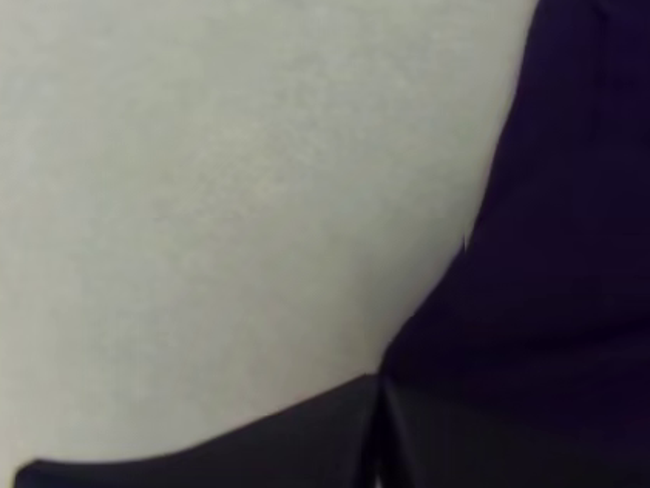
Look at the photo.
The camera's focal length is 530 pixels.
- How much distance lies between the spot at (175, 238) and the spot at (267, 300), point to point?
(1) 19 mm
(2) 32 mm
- (2)
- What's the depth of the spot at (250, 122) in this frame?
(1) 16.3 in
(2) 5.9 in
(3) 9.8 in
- (2)
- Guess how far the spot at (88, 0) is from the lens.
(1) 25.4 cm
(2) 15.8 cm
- (2)
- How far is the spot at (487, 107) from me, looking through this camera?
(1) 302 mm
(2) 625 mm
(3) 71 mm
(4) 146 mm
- (4)
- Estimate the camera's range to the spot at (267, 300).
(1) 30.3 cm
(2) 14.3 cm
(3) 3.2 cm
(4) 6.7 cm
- (2)
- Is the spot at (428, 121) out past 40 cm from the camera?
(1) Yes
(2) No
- (2)
